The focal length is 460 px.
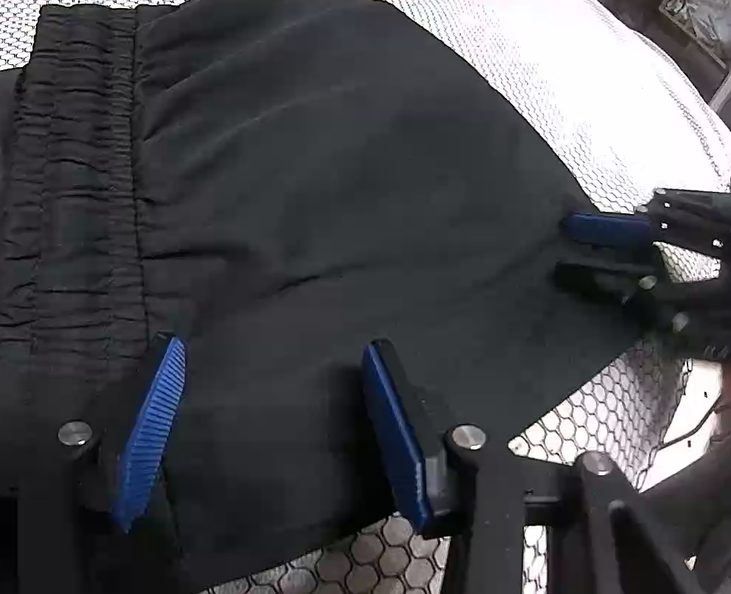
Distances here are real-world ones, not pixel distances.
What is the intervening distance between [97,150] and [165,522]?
0.417 feet

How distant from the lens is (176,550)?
96mm

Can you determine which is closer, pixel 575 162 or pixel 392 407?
pixel 392 407

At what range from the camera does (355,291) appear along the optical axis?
0.519 ft

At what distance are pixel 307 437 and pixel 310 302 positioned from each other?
1.76 inches

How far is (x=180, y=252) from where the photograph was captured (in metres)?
0.134

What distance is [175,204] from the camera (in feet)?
0.464

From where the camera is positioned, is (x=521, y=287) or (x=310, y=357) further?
(x=521, y=287)

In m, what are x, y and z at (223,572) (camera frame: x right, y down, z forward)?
(-0.032, 0.072, 0.098)

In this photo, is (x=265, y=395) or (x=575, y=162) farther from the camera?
(x=575, y=162)

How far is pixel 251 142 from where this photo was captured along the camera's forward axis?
6.53 inches

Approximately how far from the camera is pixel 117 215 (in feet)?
0.427

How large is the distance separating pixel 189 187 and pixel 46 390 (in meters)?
0.085

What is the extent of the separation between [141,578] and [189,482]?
1.19 inches

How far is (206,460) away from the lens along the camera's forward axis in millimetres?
112

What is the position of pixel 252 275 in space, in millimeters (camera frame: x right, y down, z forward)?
(-36, -7, 143)

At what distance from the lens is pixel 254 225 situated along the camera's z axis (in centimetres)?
15.0

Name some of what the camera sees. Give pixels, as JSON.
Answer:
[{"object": "gathered elastic waistband", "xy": [71, 196]}]
